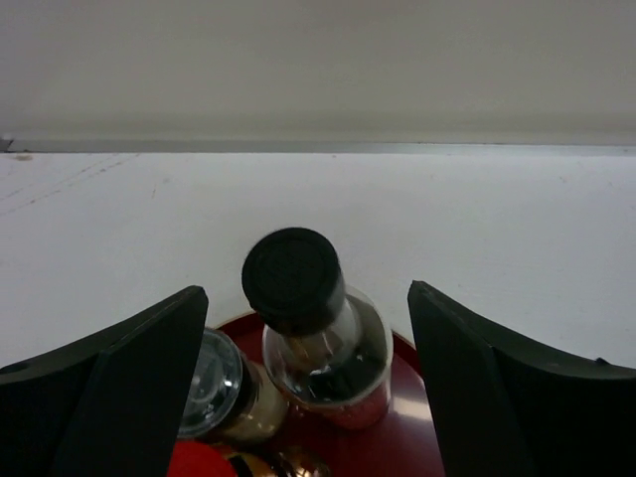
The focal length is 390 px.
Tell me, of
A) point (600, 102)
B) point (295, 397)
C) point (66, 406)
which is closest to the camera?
point (66, 406)

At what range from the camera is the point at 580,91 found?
0.385 metres

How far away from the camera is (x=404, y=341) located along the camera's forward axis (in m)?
0.328

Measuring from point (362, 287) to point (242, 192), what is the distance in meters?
0.188

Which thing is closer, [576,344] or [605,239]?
[576,344]

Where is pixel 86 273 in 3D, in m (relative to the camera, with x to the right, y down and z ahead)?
(-0.265, 0.036, 0.442)

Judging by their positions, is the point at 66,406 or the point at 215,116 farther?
the point at 215,116

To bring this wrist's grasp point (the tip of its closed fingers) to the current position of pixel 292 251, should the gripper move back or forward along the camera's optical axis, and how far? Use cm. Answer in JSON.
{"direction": "back", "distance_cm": 2.6}

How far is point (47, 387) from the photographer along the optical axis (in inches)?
2.51

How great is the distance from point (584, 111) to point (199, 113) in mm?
442

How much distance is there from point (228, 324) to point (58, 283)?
0.231 m

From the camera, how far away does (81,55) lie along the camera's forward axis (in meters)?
0.438

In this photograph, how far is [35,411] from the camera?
2.40 inches

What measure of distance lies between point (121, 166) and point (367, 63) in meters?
0.346

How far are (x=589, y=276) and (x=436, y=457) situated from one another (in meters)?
0.215

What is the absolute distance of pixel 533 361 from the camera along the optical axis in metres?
0.072

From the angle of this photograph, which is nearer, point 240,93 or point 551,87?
point 551,87

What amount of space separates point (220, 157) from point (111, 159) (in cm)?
15.9

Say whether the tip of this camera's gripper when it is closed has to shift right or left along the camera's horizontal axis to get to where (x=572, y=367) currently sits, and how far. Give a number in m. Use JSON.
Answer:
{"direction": "right", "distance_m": 0.049}

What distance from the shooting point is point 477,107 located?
421mm

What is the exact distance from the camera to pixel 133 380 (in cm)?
9.2

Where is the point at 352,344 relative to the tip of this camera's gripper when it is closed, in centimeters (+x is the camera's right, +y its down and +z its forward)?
(1.9, 2.5, 2.1)

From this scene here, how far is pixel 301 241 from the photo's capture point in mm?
124

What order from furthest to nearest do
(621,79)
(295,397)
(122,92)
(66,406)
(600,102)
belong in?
(122,92), (600,102), (621,79), (295,397), (66,406)

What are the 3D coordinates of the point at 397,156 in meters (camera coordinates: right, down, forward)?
(0.091, -0.100, 0.458)

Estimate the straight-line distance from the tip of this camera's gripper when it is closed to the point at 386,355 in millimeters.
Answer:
62

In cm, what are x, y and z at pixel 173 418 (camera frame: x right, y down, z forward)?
(-4.4, 5.3, 11.6)
